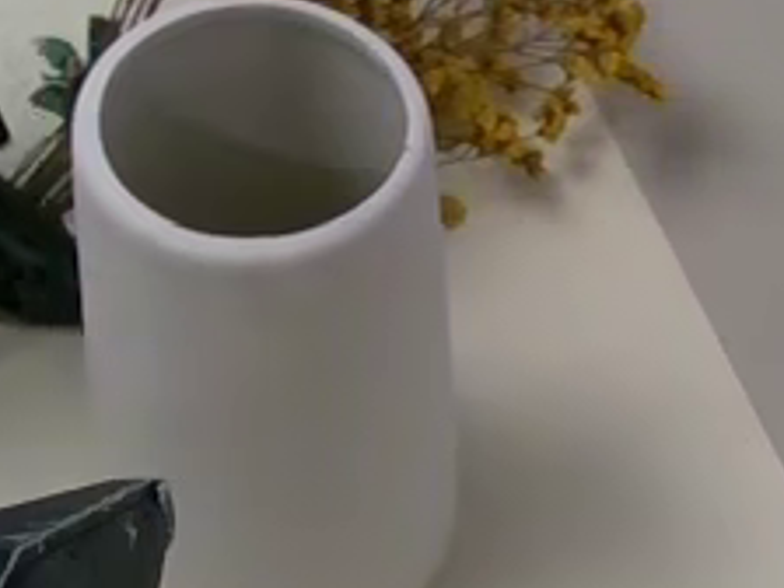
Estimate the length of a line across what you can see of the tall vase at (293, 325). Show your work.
Physical size ≈ 6.4 cm
Edges: (90, 346), (445, 311)
Size in pixels = sqrt((445 - 90)^2 + (346 - 311)^2) = 357 px
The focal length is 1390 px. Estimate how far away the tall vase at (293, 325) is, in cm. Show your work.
Distance = focal length * physical size / size in pixels = 1390 * 6.4 / 357 = 24.9 cm
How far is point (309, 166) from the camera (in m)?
0.25
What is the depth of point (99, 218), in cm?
21.5
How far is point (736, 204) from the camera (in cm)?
40.0
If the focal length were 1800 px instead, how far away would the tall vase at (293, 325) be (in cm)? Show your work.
Distance = focal length * physical size / size in pixels = 1800 * 6.4 / 357 = 32.3 cm
